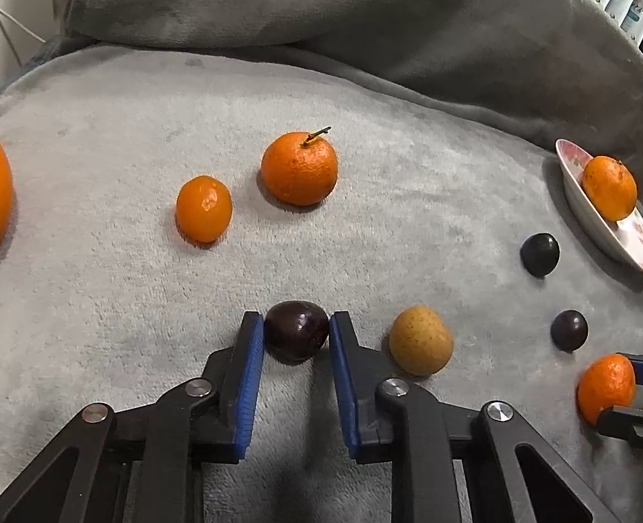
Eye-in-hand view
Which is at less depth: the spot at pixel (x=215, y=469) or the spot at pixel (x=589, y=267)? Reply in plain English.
Should be the spot at pixel (x=215, y=469).
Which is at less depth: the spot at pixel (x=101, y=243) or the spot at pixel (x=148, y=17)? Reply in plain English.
Should be the spot at pixel (x=101, y=243).
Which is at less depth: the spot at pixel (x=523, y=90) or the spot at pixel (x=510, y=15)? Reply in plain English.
Should be the spot at pixel (x=510, y=15).
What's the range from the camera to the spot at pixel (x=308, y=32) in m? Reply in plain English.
Roughly 0.23 meters from the viewpoint.
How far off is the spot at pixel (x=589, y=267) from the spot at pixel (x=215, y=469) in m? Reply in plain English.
Just about 0.29 meters.
